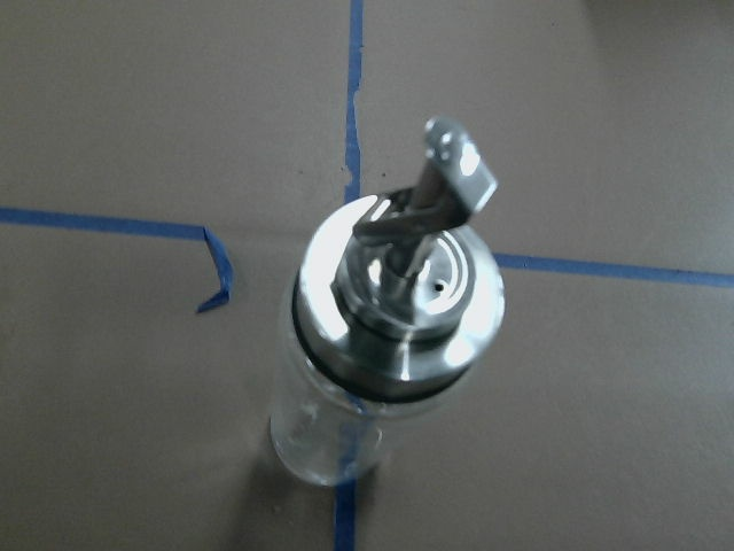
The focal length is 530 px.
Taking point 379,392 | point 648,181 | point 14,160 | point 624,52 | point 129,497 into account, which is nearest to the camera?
point 379,392

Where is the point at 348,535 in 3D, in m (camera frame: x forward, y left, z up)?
(0.263, 0.010, -0.130)

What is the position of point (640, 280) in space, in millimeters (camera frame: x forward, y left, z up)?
(360, -185, -5)

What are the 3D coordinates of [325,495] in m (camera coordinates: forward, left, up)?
(0.268, 0.022, -0.112)

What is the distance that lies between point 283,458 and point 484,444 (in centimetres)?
11.0

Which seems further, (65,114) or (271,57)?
(271,57)

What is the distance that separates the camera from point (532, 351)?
0.322 meters

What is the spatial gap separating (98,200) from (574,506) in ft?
1.042

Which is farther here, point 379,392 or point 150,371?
point 150,371

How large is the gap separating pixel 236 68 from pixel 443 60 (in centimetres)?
15.3

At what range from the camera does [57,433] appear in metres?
0.255

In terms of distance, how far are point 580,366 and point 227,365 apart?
0.210 m

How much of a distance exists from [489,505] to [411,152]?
224mm

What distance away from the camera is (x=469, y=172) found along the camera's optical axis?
0.128m

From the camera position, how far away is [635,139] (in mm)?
410

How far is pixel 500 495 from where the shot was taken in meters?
0.286

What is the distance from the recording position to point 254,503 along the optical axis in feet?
0.854

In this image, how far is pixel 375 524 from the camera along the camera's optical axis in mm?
268

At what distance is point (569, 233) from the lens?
0.363 m

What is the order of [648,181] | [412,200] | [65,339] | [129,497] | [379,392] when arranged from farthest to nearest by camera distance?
1. [648,181]
2. [65,339]
3. [129,497]
4. [379,392]
5. [412,200]

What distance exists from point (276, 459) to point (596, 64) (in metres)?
0.391

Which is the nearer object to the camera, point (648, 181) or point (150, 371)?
point (150, 371)

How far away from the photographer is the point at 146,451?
25.9cm
